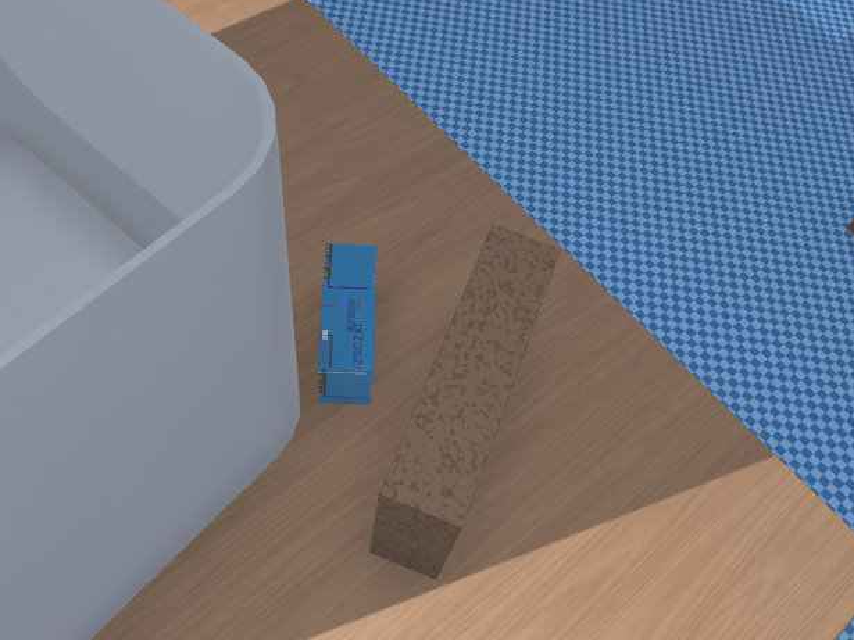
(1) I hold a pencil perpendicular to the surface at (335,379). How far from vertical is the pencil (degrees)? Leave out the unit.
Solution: 90
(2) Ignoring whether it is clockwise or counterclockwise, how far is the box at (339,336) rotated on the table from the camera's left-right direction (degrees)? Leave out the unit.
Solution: 89
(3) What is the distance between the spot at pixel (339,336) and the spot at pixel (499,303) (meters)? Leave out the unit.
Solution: 0.118
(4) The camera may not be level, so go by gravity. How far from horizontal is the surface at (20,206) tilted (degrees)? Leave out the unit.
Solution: 0
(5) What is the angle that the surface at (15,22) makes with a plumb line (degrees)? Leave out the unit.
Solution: 0
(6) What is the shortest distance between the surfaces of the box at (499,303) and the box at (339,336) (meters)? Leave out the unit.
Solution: 0.039
